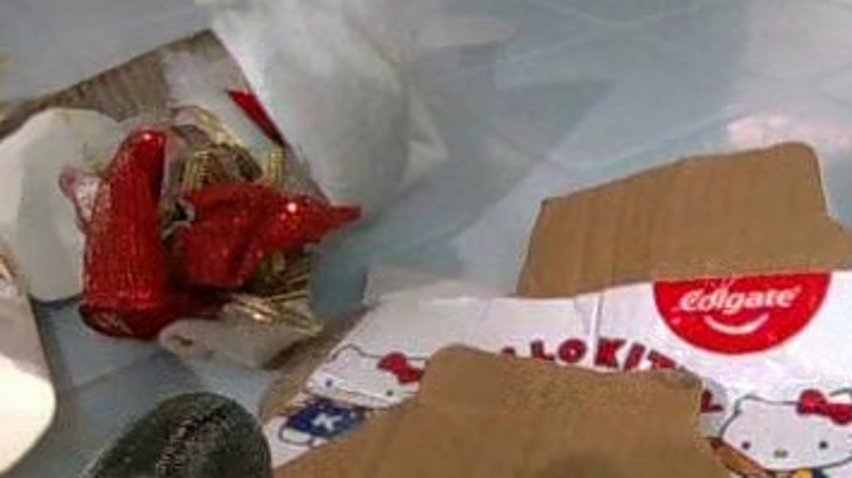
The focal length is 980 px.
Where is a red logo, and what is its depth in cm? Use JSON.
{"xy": [754, 313], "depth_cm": 19.0}
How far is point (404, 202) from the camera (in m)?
0.281
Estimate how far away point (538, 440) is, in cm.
17.2
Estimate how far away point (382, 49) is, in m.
0.256
